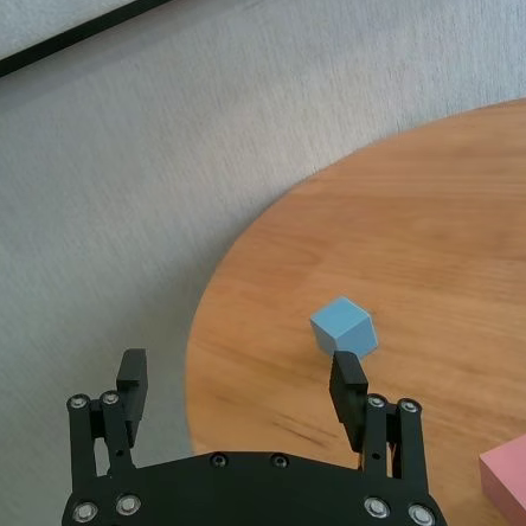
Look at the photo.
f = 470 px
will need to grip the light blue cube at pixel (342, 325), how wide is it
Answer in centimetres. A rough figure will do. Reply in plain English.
Width-wise, the light blue cube at pixel (342, 325) comes in at 4 centimetres.
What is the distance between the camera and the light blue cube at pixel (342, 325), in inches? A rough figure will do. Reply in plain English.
The light blue cube at pixel (342, 325) sits 12 inches from the camera.
